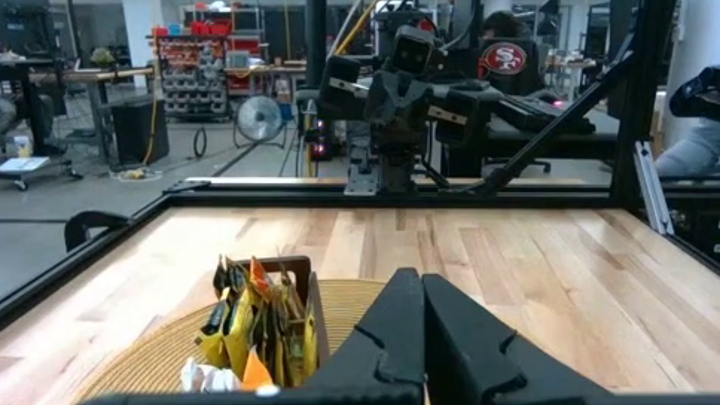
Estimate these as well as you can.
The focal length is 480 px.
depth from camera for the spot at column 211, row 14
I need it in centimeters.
The depth is 369.6cm.
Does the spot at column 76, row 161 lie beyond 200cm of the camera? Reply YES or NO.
YES
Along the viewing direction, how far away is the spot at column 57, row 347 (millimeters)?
Depth: 354mm.
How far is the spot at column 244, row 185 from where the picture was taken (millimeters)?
Depth: 640mm.
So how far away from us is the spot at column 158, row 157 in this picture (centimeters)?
345.6cm, roughly.
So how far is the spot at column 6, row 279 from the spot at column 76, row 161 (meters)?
It's about 1.486m.
